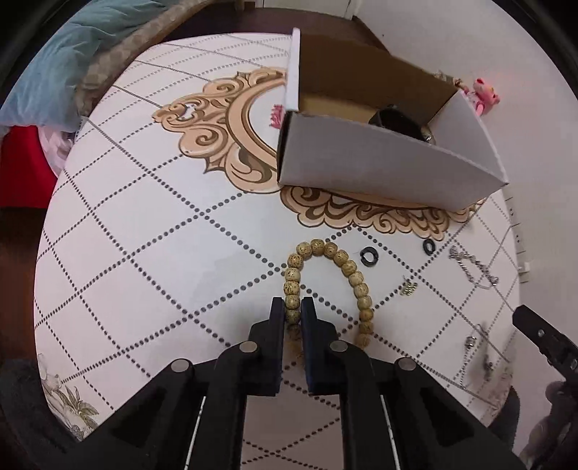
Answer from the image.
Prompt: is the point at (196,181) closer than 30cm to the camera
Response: Yes

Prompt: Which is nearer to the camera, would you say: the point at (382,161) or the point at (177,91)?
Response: The point at (382,161)

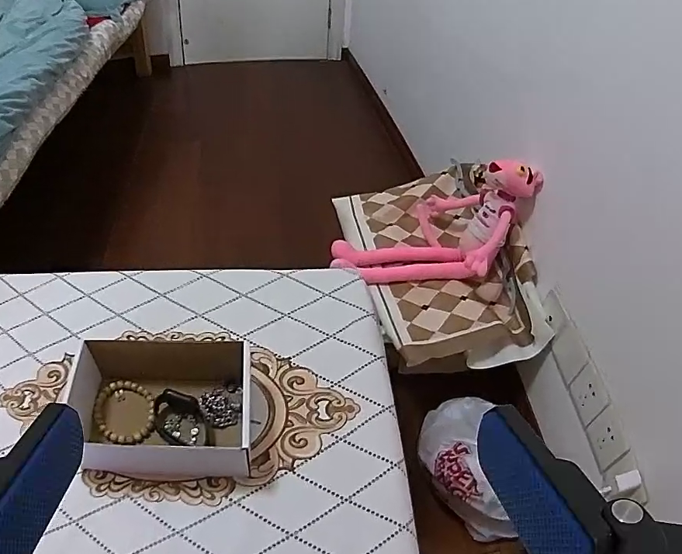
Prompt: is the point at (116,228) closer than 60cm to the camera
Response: No

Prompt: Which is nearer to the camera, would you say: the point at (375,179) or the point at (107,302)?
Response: The point at (107,302)

